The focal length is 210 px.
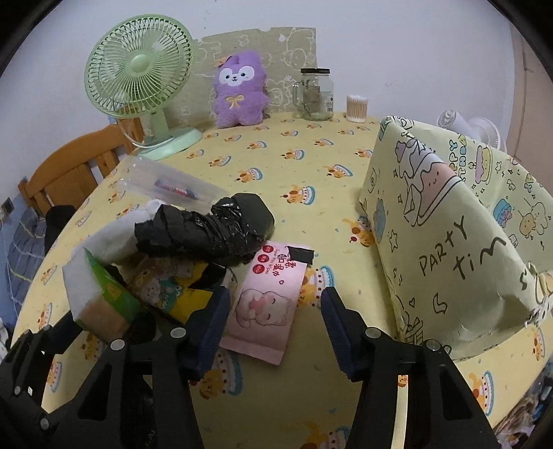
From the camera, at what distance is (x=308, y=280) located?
15.2 centimetres

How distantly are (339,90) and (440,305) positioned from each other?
0.653m

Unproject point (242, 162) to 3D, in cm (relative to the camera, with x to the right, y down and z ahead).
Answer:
(-4.9, -11.5, 30.7)

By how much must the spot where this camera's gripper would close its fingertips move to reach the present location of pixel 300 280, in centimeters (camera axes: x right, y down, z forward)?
(1.6, -0.8, 1.2)

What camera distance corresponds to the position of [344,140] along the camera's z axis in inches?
13.98

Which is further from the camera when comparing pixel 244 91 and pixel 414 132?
pixel 244 91

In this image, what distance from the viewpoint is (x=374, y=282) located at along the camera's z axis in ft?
0.475

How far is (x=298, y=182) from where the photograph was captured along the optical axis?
0.826 ft

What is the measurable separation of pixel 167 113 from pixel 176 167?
35.7 cm

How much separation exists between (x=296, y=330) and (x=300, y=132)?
387mm

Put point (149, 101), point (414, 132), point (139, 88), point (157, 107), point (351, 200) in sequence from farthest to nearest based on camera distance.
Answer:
point (157, 107)
point (149, 101)
point (139, 88)
point (351, 200)
point (414, 132)

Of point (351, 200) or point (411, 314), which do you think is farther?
point (351, 200)

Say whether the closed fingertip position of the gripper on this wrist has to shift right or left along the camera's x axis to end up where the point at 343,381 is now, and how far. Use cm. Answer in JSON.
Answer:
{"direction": "right", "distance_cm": 3.8}

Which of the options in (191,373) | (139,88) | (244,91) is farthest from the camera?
(244,91)

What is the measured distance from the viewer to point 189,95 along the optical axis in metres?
0.488

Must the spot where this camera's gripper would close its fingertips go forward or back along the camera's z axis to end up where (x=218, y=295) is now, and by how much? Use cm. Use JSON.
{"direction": "back", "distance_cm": 2.9}

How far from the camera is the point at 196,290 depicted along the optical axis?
124 millimetres

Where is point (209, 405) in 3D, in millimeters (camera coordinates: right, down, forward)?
(-38, 98, 92)

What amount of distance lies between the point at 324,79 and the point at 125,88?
16.79 inches

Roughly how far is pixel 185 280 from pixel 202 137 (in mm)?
424

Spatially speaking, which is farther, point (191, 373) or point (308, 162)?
point (308, 162)

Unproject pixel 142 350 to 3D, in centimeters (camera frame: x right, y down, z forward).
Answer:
(-4.9, 4.2, 6.0)

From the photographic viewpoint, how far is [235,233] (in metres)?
0.145

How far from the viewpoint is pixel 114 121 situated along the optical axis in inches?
18.39

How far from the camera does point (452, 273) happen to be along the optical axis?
0.200 feet

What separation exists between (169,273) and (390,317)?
154 millimetres

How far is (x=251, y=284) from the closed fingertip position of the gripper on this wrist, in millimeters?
21
